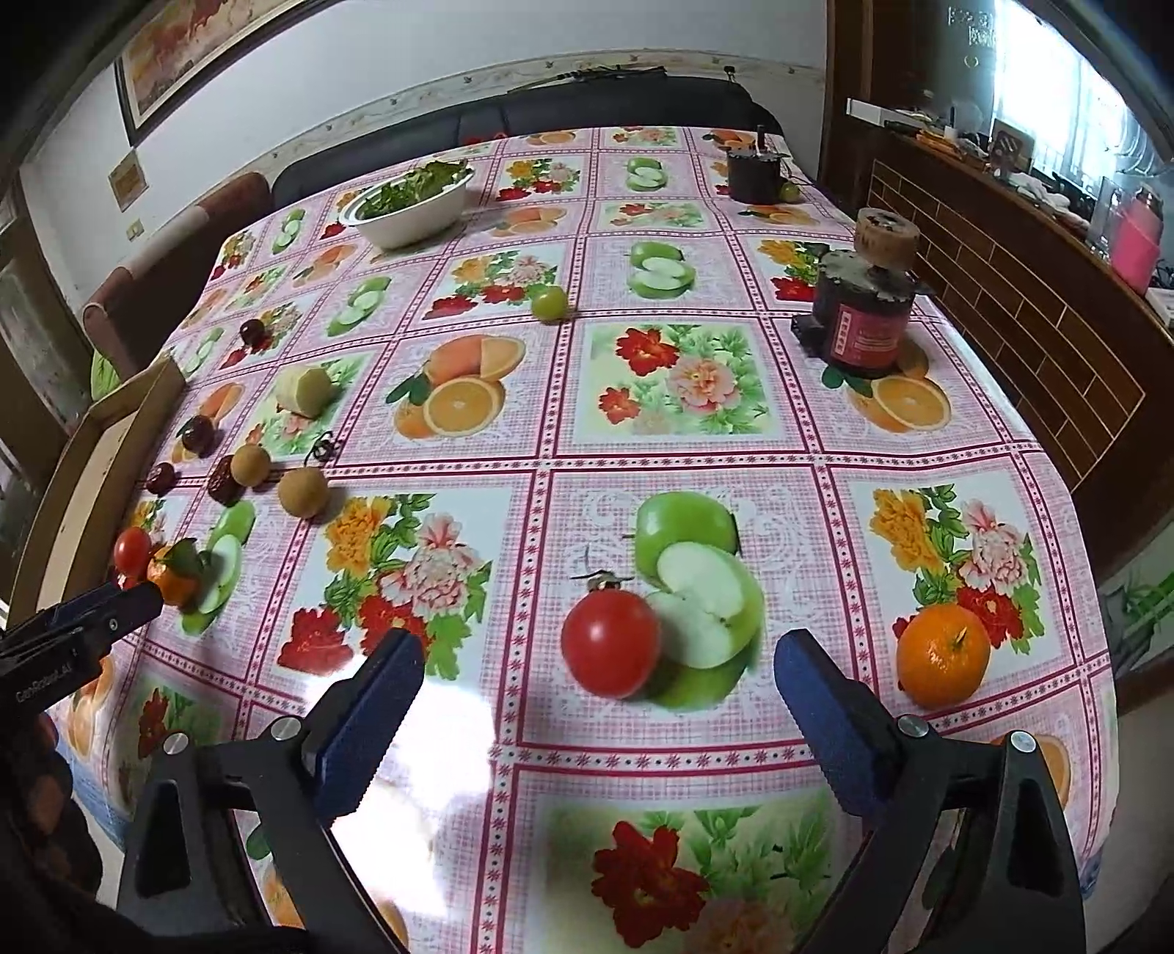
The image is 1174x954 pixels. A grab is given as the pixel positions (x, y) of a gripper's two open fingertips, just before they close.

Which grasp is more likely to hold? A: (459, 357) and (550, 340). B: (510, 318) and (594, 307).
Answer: B

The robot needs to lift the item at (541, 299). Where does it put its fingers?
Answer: [[497, 323], [606, 302]]

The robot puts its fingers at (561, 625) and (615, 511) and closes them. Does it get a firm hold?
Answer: No

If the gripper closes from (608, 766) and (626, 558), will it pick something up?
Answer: Yes

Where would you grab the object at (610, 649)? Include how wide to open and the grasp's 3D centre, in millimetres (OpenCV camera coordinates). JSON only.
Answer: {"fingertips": [[534, 671], [693, 637]], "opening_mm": 53, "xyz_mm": [5, 48, 140]}

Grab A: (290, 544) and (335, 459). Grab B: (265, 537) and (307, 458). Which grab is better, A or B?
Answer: A

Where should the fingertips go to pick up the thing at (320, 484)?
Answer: [[274, 508], [348, 487]]

